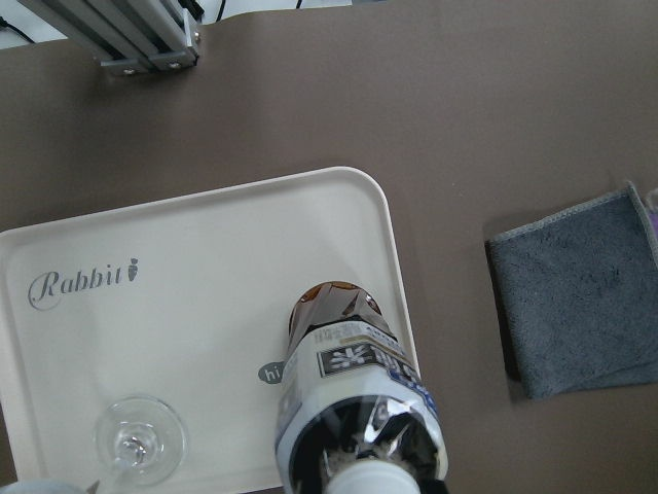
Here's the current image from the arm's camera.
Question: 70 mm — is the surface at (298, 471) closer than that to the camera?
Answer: No.

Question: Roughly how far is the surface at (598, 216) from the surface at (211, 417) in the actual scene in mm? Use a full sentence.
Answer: The surface at (598, 216) and the surface at (211, 417) sit about 319 mm from each other.

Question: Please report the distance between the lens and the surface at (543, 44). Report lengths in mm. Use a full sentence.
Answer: Looking through the camera, the surface at (543, 44) is about 347 mm away.

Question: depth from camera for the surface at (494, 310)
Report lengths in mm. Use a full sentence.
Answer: The distance between the lens and the surface at (494, 310) is 351 mm.

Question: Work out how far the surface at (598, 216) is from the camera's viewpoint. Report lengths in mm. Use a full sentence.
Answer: Relative to the camera, the surface at (598, 216) sits at a depth of 343 mm.

